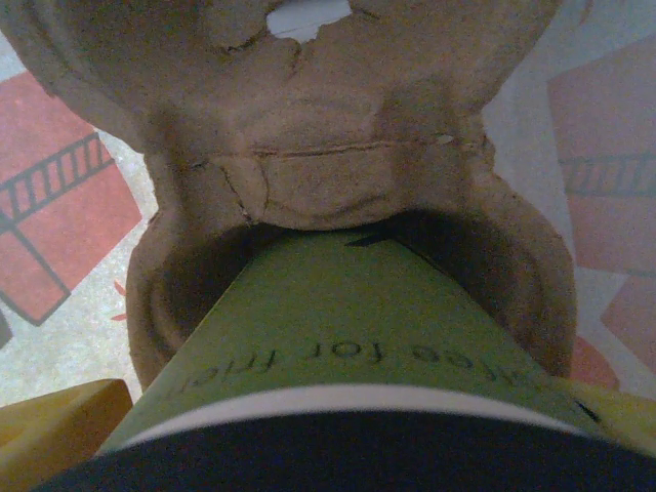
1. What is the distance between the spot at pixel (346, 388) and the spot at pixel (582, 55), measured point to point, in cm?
11.2
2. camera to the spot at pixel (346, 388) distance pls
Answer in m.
0.048
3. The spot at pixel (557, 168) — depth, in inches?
4.6
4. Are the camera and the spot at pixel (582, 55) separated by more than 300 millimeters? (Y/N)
N
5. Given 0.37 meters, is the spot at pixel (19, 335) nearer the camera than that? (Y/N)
Y
